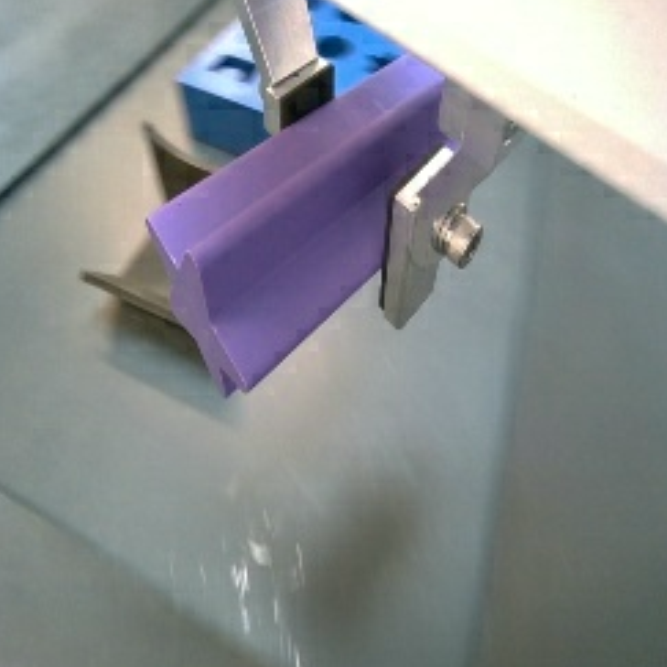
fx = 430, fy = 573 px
> What's the distance from my viewpoint to the spot at (262, 627)?
Around 24.5 centimetres.
> What is the true 3D distance from the spot at (185, 547) to the spot at (262, 627)?
Around 6.1 centimetres.
> depth from camera for the spot at (179, 347)
Around 33.8 centimetres.
